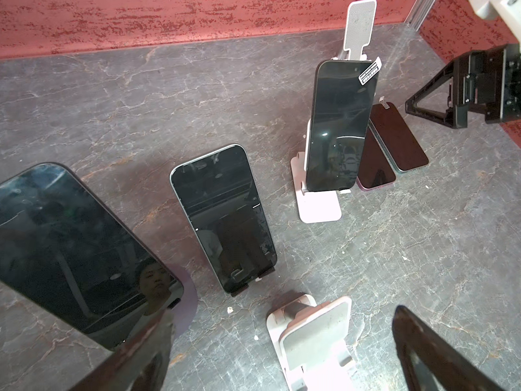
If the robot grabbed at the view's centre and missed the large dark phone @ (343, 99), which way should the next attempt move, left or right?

Right.

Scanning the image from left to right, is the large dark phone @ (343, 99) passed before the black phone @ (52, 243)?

No.

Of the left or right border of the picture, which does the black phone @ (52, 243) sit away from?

Right.

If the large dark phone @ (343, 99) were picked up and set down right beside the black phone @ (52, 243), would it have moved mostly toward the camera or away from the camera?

Toward the camera.

